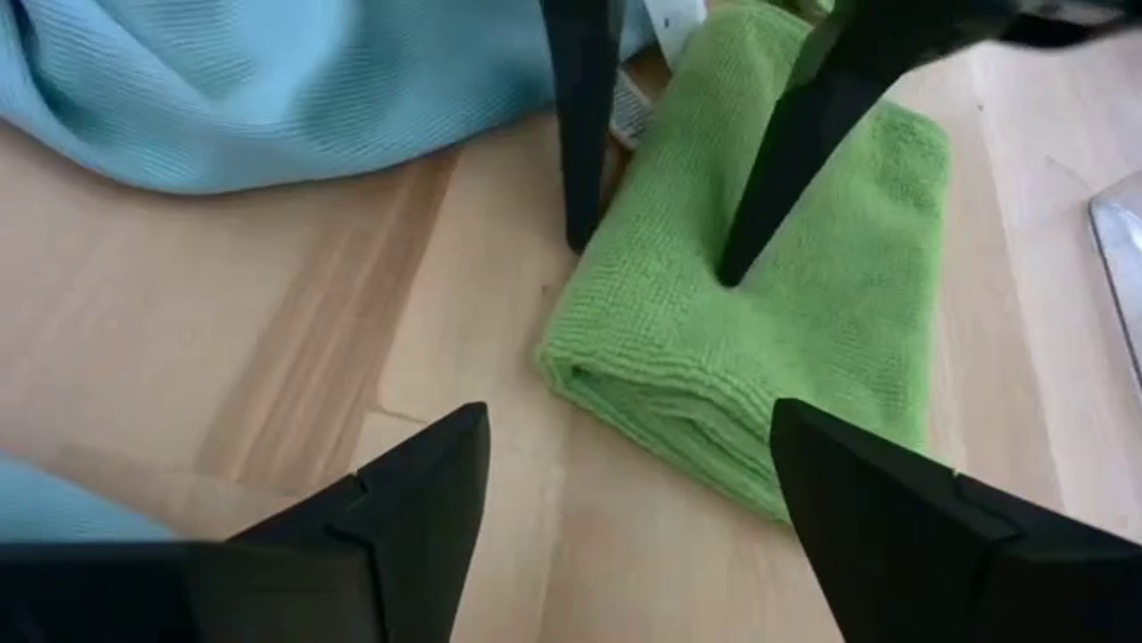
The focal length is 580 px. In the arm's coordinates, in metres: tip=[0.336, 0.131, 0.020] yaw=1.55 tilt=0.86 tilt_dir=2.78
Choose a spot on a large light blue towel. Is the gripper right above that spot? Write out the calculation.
Large light blue towel: at (197, 95)
Spot straight below the gripper: (566, 457)
Error right in the picture ≈ -0.088 m
Error up in the picture ≈ 0.060 m
Picture right, in the arm's axes = (cos(yaw), sin(yaw)) = (cos(1.55), sin(1.55)) = (0.021, 1.000)
Picture up, in the arm's axes = (-sin(yaw), cos(yaw)) = (-1.000, 0.021)
Move = error right · picture right + error up · picture up = -0.088 · (0.021, 1.000) + 0.060 · (-1.000, 0.021) = (-0.062, -0.087) m
New position = tip + move = (0.336, 0.131) + (-0.062, -0.087) = (0.274, 0.044) m
Length of the move = √((-0.062)² + (-0.087)²) = 0.107 m
Lined up (within 0.02 m)? 0.107 ≥ 0.02, so no
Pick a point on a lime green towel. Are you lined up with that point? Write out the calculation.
Lime green towel: at (675, 354)
Spot straight below the gripper: (566, 457)
Error right in the picture ≈ 0.019 m
Error up in the picture ≈ 0.021 m
Picture right, in the arm's axes = (cos(yaw), sin(yaw)) = (cos(1.55), sin(1.55)) = (0.021, 1.000)
Picture up, in the arm's axes = (-sin(yaw), cos(yaw)) = (-1.000, 0.021)
Move = error right · picture right + error up · picture up = 0.019 · (0.021, 1.000) + 0.021 · (-1.000, 0.021) = (-0.021, 0.019) m
New position = tip + move = (0.336, 0.131) + (-0.021, 0.019) = (0.315, 0.150) m
Length of the move = √((-0.021)² + 0.019²) = 0.028 m
Lined up (within 0.02 m)? 0.028 ≥ 0.02, so no
